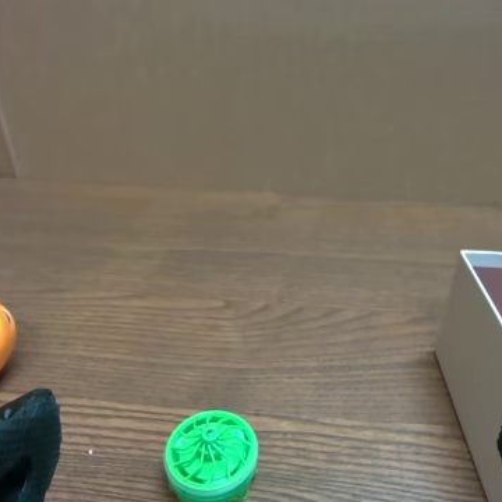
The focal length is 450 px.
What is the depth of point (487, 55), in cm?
50.6
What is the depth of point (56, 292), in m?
0.408
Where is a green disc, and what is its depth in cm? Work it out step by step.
Location: (212, 452)
Opposite edges: (165, 455), (257, 455)
Size in pixels = 257 - 165 = 92 px
Real size: about 4.9 cm
Depth = focal length * real size / size in pixels = 450 * 4.9 / 92 = 24.0 cm
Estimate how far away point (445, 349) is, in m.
0.328
